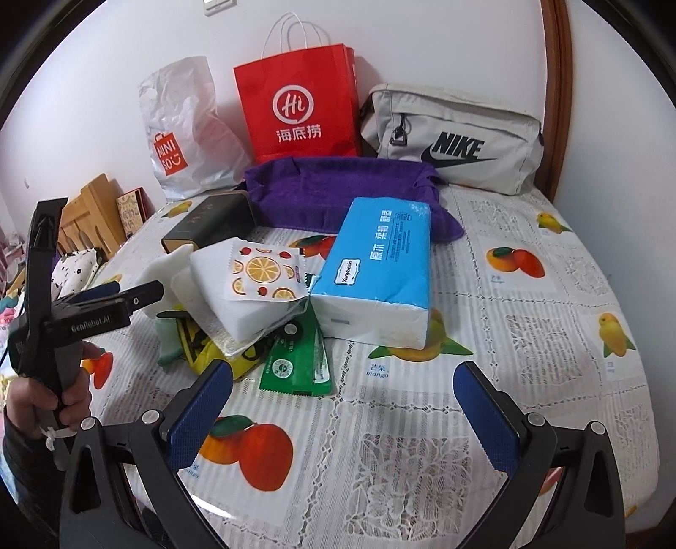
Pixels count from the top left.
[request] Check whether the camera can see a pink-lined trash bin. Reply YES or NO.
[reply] NO.
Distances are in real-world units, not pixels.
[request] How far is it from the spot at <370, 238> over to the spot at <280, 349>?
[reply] Around 12.1cm.
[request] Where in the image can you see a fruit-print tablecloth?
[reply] <528, 359>
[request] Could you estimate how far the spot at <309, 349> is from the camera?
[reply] Around 20.3cm.
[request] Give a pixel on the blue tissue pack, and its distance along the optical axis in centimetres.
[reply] <380, 270>, 19.3cm
